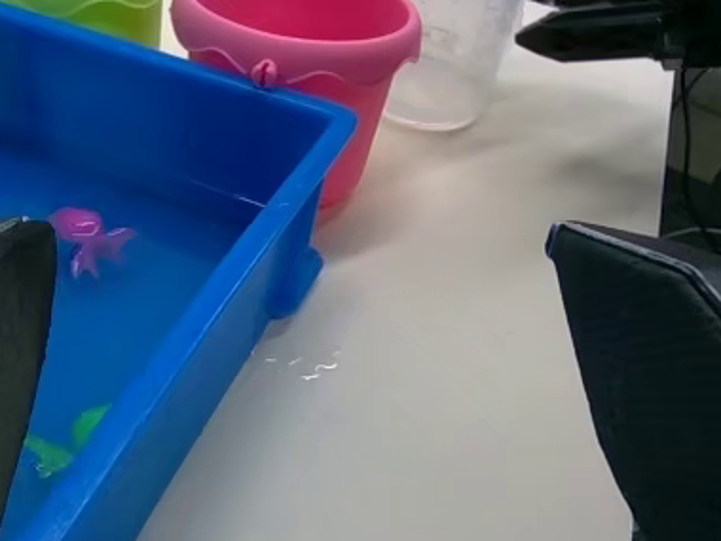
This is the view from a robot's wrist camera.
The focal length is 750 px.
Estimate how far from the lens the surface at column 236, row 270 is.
The surface at column 236, row 270 sits about 8.3in away.

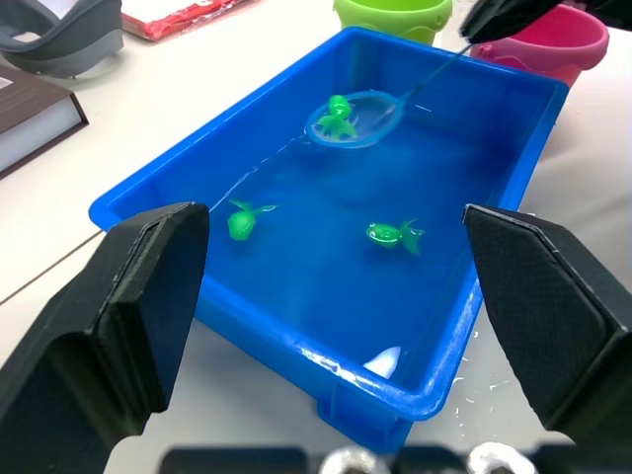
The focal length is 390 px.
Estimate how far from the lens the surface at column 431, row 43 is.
The surface at column 431, row 43 sits about 13.6in away.

